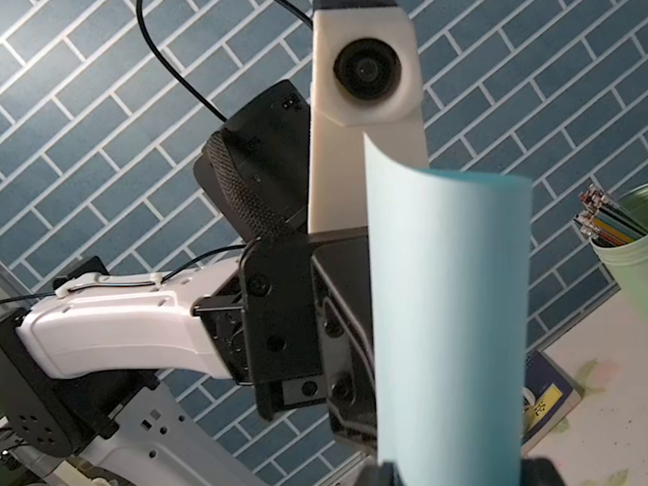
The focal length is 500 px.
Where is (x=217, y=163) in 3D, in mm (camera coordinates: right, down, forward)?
(-51, -39, 278)

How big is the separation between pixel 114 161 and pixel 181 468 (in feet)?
1.37

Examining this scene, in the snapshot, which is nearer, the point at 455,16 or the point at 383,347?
the point at 383,347

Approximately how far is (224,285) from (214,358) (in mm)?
46

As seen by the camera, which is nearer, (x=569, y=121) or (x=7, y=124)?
(x=569, y=121)

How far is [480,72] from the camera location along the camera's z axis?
655 mm

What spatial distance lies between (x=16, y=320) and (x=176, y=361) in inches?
5.06

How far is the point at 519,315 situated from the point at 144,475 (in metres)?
0.45

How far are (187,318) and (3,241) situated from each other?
0.57 metres

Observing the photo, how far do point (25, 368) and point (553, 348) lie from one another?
0.57 meters

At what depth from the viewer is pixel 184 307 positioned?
1.116ft

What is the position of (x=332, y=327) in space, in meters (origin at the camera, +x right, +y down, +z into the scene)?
(0.005, 0.027, 0.183)

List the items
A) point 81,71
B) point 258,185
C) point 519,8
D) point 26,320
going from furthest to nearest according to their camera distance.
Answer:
1. point 81,71
2. point 519,8
3. point 26,320
4. point 258,185

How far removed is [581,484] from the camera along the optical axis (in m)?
0.48

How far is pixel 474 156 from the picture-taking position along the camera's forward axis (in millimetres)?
689

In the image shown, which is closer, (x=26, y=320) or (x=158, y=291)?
(x=158, y=291)

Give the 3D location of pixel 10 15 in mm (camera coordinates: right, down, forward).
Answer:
(-371, -265, 705)

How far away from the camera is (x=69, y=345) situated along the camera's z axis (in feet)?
1.33

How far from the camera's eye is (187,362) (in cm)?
36.3

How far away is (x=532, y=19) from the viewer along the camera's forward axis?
62.5cm

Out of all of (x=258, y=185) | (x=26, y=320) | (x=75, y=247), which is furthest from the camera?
(x=75, y=247)

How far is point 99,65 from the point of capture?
0.71 m

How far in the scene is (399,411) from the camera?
0.292 ft
